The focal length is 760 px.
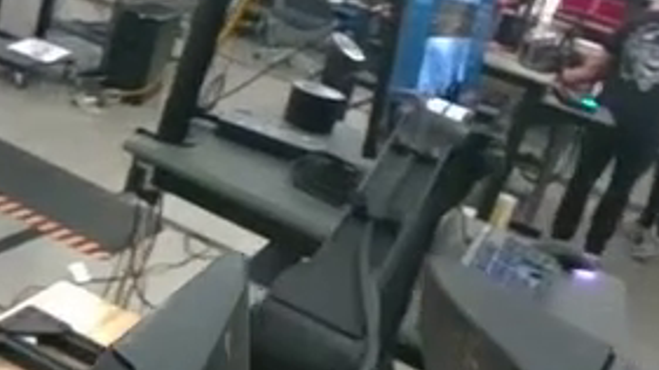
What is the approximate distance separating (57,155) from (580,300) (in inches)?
111.57

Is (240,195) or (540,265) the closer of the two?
(240,195)

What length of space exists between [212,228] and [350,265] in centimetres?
297.7

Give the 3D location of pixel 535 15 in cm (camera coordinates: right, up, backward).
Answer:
(116.5, 97.1, -438.7)

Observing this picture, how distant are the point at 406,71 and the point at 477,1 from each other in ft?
1.289

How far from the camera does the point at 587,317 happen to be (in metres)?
1.264

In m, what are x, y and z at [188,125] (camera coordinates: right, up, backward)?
(-0.222, 0.094, -1.178)

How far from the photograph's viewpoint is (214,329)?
0.261 ft

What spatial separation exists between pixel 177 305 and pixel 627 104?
4.154 meters

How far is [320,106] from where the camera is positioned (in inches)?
57.62

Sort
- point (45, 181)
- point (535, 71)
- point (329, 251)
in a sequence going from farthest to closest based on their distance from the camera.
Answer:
point (535, 71) → point (45, 181) → point (329, 251)

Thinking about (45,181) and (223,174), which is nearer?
(223,174)

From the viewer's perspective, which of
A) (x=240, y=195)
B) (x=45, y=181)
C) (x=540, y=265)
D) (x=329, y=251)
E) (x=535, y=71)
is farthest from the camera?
(x=535, y=71)

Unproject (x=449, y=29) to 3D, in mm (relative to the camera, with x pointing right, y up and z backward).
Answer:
(188, 249, -1218)

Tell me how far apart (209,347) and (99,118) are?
4.362m

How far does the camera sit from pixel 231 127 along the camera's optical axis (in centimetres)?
127.2

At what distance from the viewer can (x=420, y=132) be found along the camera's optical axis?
53.4cm

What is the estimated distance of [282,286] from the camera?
437 millimetres

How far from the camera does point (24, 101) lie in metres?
4.073

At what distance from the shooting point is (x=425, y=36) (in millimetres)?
1103

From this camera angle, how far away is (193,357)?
7.3cm

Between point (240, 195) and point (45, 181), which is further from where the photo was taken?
point (45, 181)

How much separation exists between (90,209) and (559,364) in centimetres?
323.0
